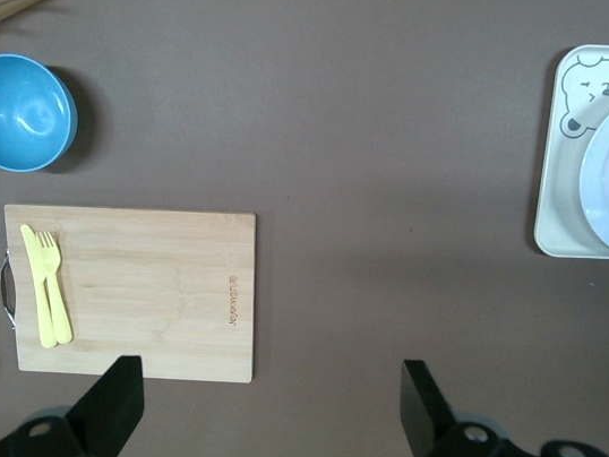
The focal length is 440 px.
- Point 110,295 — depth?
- 58.9 centimeters
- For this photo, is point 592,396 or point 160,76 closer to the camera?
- point 160,76
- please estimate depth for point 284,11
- 52.8 centimeters
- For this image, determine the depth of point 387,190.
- 57.2 centimeters
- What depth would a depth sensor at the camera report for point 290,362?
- 62.1 centimeters
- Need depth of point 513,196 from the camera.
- 57.3 centimeters
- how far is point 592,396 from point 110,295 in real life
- 69.0 centimeters
